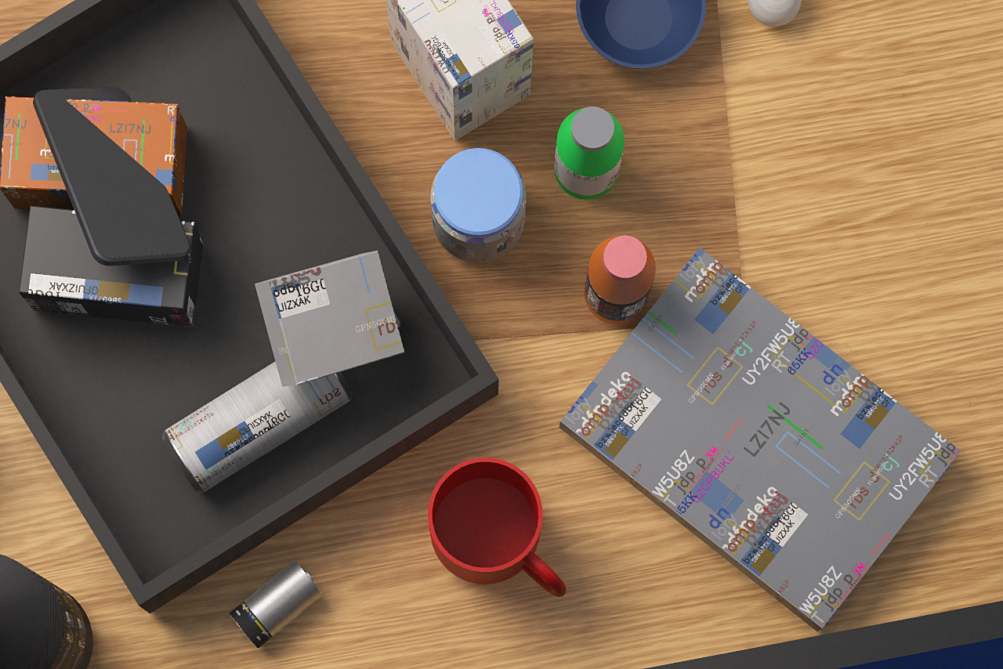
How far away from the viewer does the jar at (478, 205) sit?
Its depth is about 2.16 metres.
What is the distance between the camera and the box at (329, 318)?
Its depth is about 2.16 metres.
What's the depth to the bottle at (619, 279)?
Approximately 2.12 metres.
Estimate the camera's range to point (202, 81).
I'd estimate 2.28 metres.
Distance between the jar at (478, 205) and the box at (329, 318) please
Close to 0.13 metres.
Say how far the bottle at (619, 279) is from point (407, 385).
My estimate is 0.21 metres.
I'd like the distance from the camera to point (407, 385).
2.24 metres.
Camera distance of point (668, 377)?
Estimated at 2.21 metres.
